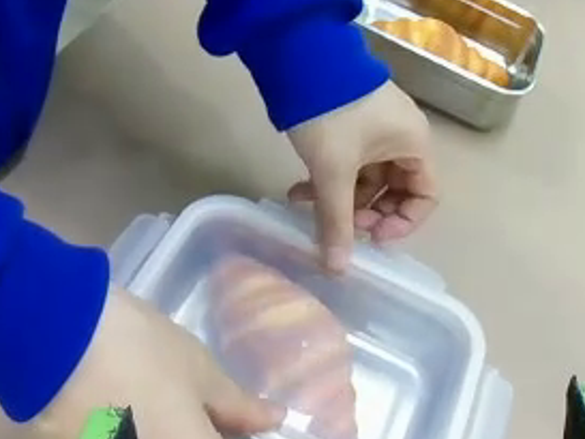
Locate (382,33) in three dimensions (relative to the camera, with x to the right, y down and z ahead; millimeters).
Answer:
(71, -147, 601)

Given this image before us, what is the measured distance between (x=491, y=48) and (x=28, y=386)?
0.540m

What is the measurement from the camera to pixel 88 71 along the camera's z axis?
0.582 metres

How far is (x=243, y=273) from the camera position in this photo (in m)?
0.466

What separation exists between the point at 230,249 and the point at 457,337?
148 mm

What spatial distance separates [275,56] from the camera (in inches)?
16.68

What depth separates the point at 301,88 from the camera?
16.58 inches

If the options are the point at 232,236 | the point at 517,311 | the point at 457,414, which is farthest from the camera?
the point at 517,311

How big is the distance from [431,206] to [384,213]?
31 millimetres

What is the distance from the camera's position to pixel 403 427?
0.462 metres

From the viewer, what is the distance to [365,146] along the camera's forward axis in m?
0.431

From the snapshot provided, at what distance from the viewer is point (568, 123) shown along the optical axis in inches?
26.46

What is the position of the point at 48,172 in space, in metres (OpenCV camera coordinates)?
(-0.168, -0.031, 0.517)

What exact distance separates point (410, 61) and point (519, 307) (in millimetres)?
212

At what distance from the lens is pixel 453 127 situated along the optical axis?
2.081 ft

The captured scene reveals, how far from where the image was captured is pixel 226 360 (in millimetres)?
442

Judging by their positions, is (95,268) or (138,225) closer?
(95,268)

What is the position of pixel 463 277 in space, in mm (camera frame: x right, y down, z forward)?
(121, 41, 542)

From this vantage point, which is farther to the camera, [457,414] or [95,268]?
[457,414]

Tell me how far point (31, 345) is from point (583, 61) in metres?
0.632

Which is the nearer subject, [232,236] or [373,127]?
[373,127]

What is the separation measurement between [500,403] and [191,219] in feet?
0.735

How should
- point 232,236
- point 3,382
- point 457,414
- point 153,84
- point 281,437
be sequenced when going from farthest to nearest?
point 153,84 > point 232,236 > point 457,414 > point 281,437 > point 3,382
